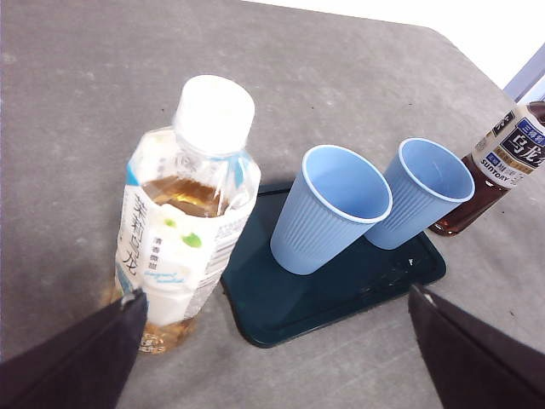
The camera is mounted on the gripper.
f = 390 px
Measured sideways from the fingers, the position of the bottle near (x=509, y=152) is 9 inches to the right.
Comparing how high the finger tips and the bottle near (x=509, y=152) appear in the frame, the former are lower.
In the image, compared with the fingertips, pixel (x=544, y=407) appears lower.
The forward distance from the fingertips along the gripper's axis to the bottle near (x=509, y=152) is 11 inches.
